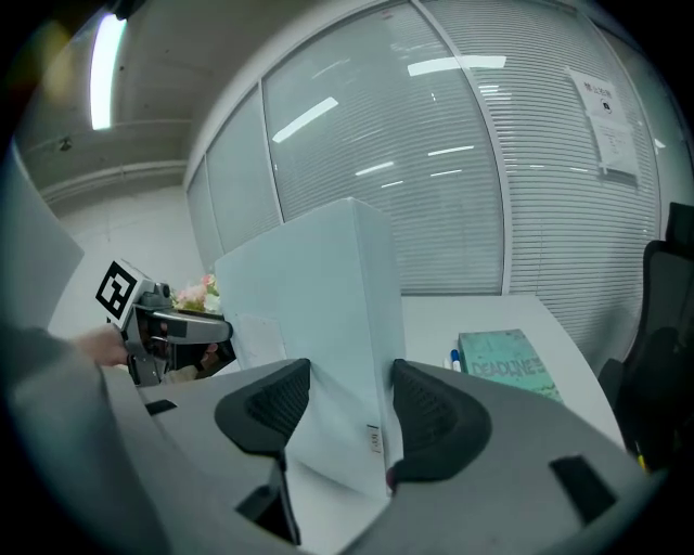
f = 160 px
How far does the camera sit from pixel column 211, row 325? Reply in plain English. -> The z-distance from the camera to pixel column 211, row 325 is 159 millimeters.
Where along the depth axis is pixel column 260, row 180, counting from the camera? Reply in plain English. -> The camera depth at pixel column 260, row 180 is 967 millimeters.
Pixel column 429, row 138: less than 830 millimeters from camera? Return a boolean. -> True
